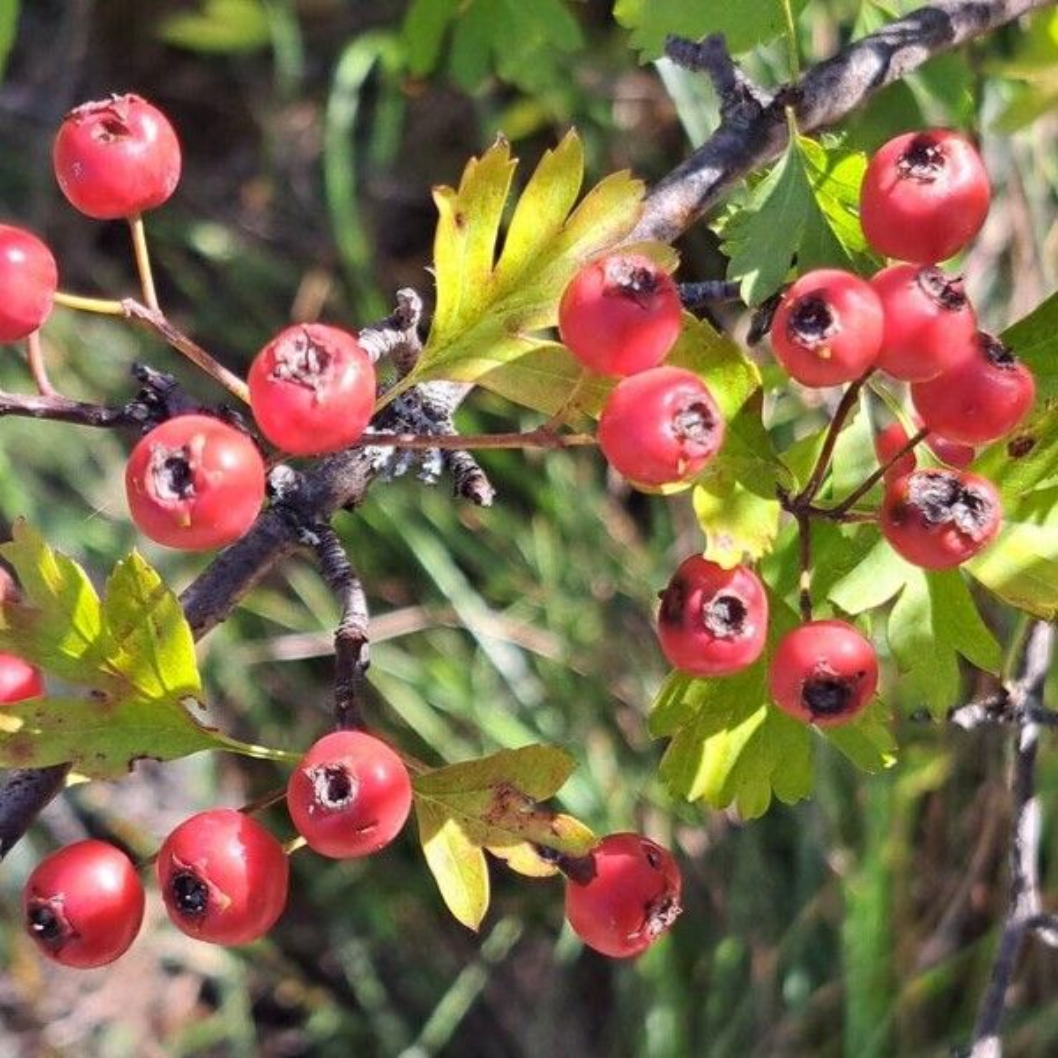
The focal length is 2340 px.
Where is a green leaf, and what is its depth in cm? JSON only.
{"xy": [522, 267], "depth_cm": 17.0}
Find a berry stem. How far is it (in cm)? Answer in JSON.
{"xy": [187, 348], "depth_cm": 16.5}
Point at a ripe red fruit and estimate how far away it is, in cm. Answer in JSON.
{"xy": [194, 484], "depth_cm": 15.3}
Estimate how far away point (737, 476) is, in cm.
16.5
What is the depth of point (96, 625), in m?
0.17
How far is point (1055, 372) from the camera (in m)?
0.18
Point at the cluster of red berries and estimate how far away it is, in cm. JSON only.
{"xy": [819, 353], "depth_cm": 15.8}
